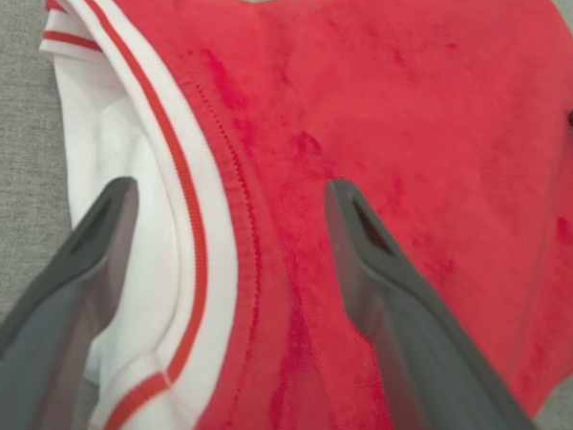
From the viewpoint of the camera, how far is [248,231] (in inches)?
5.02

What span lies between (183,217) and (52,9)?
84 mm

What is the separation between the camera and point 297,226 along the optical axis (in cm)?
14.1

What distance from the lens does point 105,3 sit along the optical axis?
0.418 feet

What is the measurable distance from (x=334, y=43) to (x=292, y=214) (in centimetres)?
6.6

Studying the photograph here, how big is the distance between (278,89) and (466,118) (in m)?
0.068

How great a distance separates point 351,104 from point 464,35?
0.182ft

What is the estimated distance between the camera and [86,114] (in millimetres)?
137

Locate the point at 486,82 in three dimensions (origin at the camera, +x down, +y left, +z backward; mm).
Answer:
(-48, -72, -175)

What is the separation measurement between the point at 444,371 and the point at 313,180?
8.5 cm

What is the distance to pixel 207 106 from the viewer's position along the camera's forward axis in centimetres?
13.6

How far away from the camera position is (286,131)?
0.148m

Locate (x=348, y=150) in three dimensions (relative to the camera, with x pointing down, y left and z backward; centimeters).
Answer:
(-2.1, -2.0, -15.3)

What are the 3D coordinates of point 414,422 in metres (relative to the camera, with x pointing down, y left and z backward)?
(0.029, -0.017, -0.070)

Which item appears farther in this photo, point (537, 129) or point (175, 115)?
point (537, 129)

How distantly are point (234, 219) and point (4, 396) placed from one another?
0.077 m

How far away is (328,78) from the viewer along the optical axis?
0.161m

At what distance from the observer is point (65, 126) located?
0.439 ft

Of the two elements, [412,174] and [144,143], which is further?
[412,174]

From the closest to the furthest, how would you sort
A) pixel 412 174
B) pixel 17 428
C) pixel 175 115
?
pixel 17 428
pixel 175 115
pixel 412 174

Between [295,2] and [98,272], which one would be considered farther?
[295,2]

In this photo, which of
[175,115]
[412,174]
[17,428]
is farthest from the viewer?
[412,174]

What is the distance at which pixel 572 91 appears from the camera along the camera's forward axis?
0.601ft
